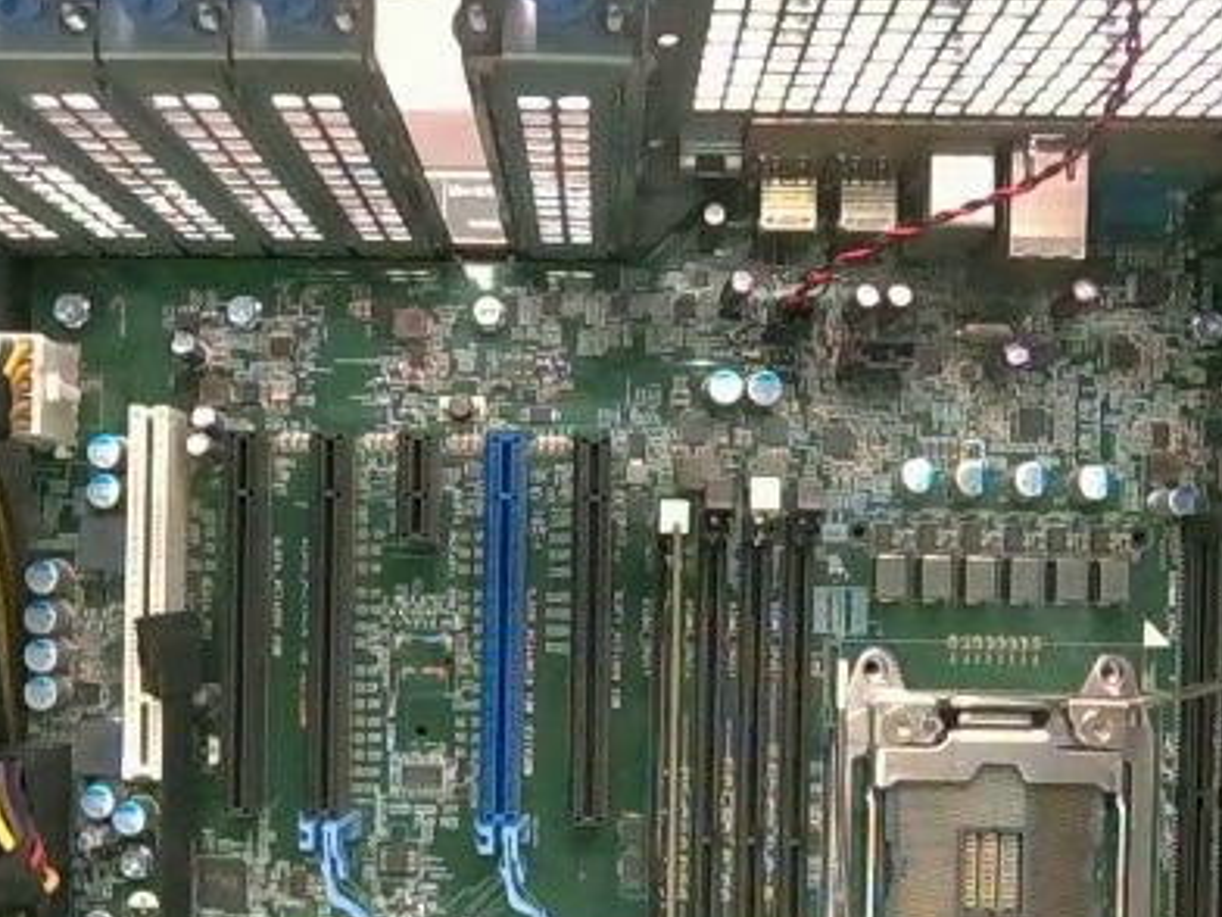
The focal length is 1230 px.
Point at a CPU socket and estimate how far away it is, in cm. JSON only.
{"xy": [992, 815], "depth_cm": 28.9}
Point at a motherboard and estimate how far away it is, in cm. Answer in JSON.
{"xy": [681, 616], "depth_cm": 29.0}
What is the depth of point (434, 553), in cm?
29.4
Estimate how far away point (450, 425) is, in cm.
29.4
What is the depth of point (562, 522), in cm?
29.3
